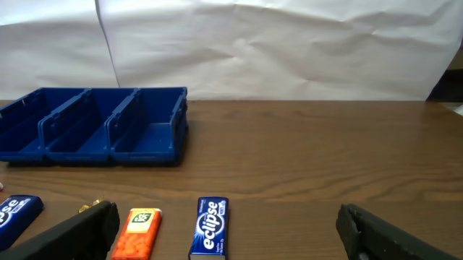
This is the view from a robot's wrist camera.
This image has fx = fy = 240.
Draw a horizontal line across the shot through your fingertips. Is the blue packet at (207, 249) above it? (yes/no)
No.
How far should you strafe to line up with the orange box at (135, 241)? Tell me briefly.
Around 10.4 centimeters left.
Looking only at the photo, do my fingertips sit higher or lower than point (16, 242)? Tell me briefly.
The fingertips are higher in the photo.
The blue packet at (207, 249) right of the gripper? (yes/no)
no
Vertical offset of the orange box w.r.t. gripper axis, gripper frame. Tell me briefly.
Estimate: 15.1 centimeters down.
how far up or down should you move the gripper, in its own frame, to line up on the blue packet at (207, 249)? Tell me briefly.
It's 14.4 centimeters down.
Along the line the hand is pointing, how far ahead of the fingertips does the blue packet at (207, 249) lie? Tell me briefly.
Roughly 8.0 centimeters.
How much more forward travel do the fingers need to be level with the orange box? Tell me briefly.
That'd be 9.3 centimeters.
